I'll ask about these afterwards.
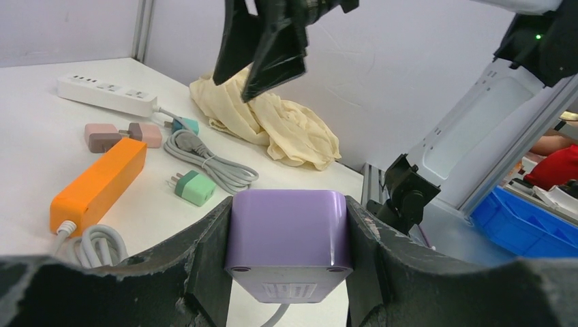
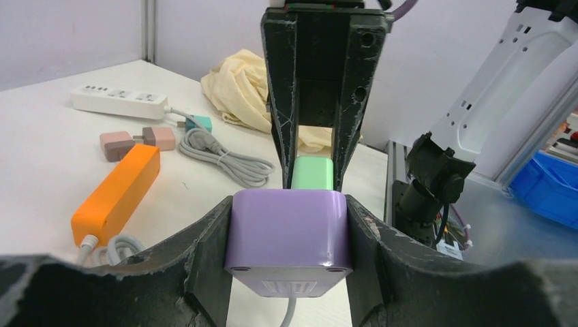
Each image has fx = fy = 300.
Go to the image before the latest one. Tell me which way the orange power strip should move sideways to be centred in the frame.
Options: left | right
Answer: right
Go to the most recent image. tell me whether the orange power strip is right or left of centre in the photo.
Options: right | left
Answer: left
